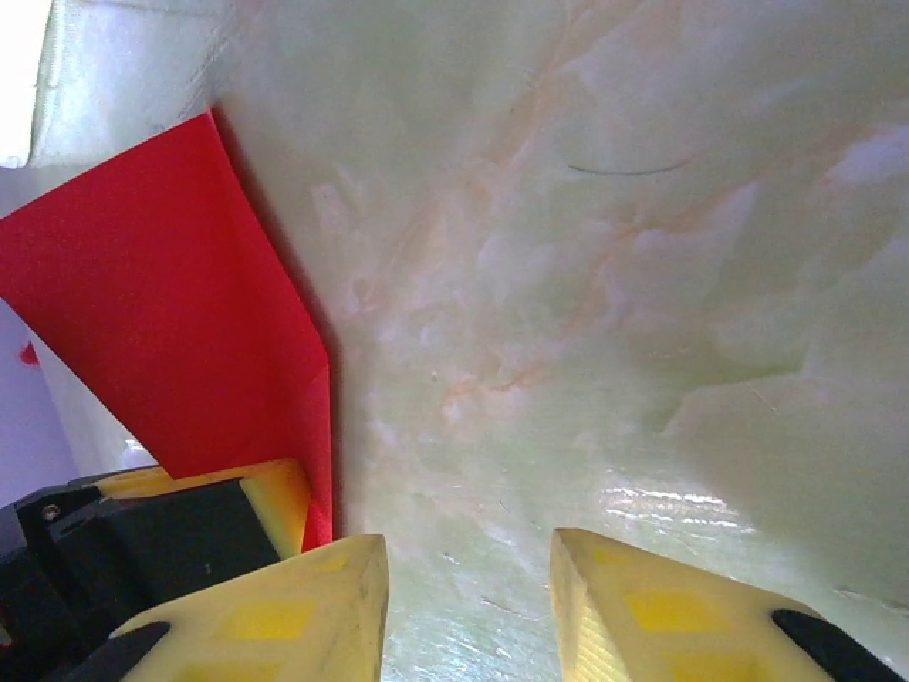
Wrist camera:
How far is it, along the gripper's heading, from the fingertips to the red paper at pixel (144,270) (centimetres)? Digits only.
Answer:
9.8
In the wrist view, how should the gripper be shifted to sit in line with the red paper (centimetres)? Digits only. Count right and up as positive.
Answer:
[-10.1, 2.0]
